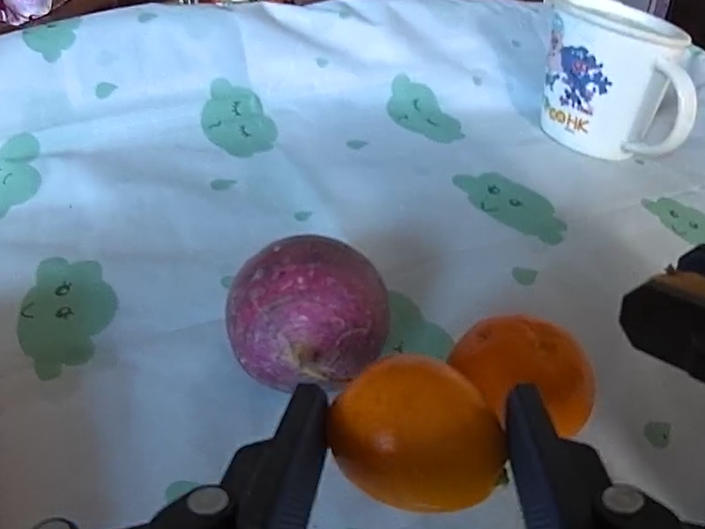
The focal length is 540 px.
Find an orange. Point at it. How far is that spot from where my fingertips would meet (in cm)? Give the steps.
Where the fingertips would meet: at (414, 402), depth ≈ 13.1 cm
Orange: at (413, 432), depth ≈ 10.5 cm
Forward = object depth - fingertip depth = 10.5 - 13.1 = -2.6 cm
Right of the fingertips ≈ 0.0 cm
Down from the fingertips ≈ -0.1 cm
Total distance = sqrt(forward^2 + right^2 + down^2) = sqrt((-2.6)^2 + 0.0^2 + (-0.1)^2) = 2.6 cm
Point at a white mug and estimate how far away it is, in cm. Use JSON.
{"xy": [614, 58], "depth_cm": 29.8}
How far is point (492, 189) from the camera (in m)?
0.290
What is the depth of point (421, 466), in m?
0.103
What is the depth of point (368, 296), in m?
0.156
